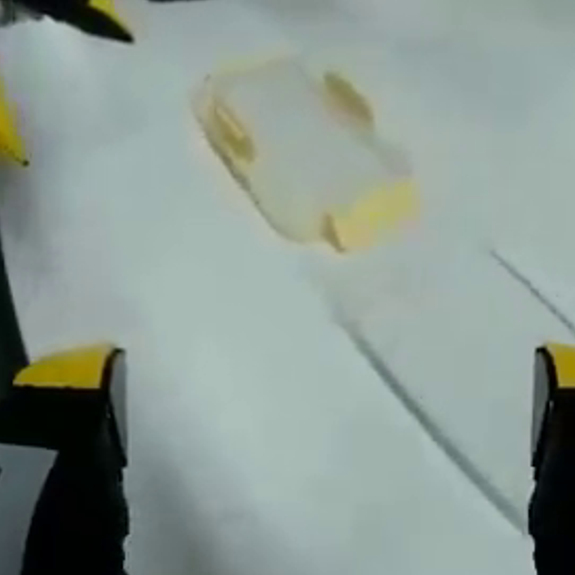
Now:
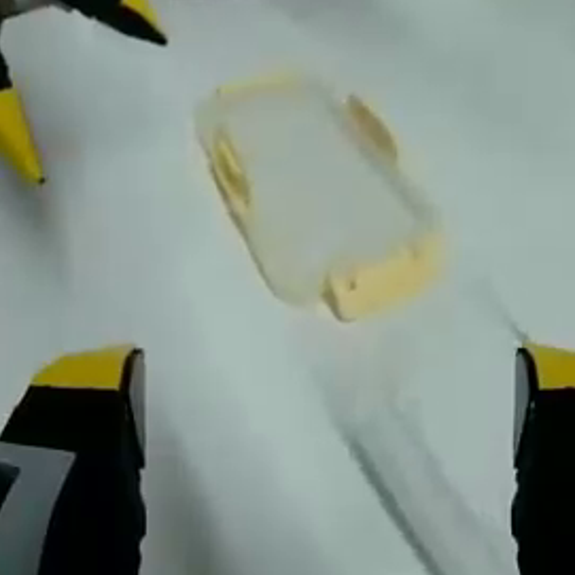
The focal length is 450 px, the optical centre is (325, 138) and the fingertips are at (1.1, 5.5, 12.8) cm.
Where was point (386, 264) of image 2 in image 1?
[372, 207]
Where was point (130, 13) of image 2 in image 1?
[100, 15]
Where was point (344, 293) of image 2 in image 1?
[342, 231]
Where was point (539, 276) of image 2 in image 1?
[510, 213]
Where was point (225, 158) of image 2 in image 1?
[227, 126]
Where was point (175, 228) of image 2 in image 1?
[184, 188]
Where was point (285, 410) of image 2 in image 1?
[300, 327]
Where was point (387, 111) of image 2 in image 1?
[362, 84]
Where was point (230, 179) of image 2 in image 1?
[232, 143]
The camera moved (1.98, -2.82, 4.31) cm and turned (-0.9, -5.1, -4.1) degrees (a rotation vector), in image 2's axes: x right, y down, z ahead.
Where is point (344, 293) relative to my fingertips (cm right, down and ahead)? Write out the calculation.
Match in image 1: (342, 231)
Lens distortion: too large to triangulate
Estimated depth: about 21.8 cm
Right of the camera: about 1.0 cm
Down from the camera: about 7.9 cm
From the fingertips = (right, down, depth) - fingertips = (1.0, 7.9, 21.8) - (1.1, 5.5, 12.8) = (-0.1, 2.4, 9.0) cm
If I closed now, would that point be between the fingertips? no
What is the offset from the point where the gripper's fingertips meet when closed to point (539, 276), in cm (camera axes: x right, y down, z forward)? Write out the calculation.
Match in image 1: (510, 213)
Lens distortion: too large to triangulate
Estimated depth: about 24.5 cm
Right of the camera: about 13.2 cm
Down from the camera: about 8.5 cm
From the fingertips = (right, down, depth) - fingertips = (13.2, 8.5, 24.5) - (1.1, 5.5, 12.8) = (12.1, 3.0, 11.7) cm
If I closed now, would that point be between the fingertips? no
